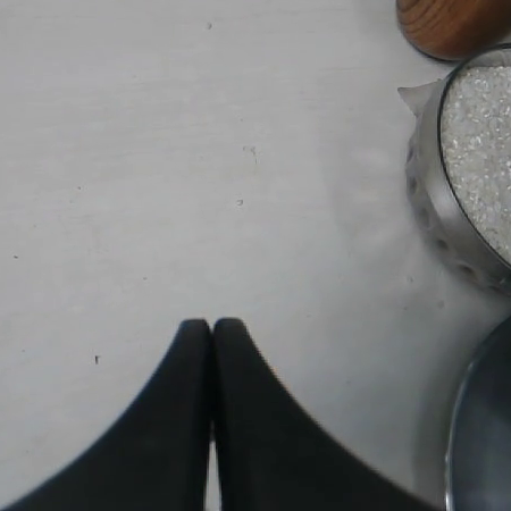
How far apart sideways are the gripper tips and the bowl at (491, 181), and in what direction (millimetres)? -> right: 143
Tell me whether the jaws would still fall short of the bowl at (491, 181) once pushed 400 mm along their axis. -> No.
